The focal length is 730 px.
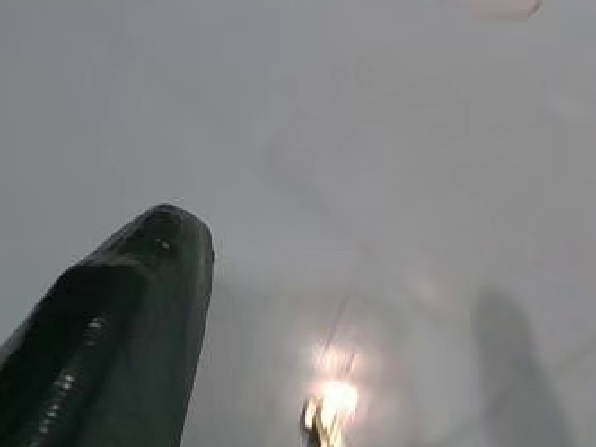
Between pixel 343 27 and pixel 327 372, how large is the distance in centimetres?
15.3

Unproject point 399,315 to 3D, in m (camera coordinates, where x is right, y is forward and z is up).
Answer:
(0.023, 0.166, -0.021)

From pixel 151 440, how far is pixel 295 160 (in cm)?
13.3

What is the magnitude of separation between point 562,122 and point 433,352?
0.113 metres

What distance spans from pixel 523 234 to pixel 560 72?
3.89 inches

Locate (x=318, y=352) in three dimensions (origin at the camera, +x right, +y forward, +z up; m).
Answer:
(0.004, 0.156, -0.027)

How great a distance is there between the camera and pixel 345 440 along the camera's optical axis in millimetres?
142

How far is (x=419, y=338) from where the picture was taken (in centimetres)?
16.2

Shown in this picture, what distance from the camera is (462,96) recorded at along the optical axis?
240mm

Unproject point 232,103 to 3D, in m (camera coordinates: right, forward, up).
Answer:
(-0.020, 0.221, 0.036)

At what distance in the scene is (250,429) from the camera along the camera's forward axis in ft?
0.462

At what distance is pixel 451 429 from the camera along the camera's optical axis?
0.145m

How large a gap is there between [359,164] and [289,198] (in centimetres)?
2.6

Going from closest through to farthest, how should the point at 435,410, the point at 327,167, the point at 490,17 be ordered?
the point at 435,410 < the point at 327,167 < the point at 490,17

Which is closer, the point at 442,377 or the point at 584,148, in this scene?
the point at 442,377

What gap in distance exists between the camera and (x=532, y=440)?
145 mm

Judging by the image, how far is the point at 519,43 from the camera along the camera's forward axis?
0.901 feet

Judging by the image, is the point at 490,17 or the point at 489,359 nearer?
the point at 489,359

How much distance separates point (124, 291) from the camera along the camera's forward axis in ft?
0.244

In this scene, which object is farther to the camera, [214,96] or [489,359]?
[214,96]

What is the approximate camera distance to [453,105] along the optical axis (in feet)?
0.772

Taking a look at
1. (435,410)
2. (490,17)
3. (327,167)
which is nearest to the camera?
(435,410)
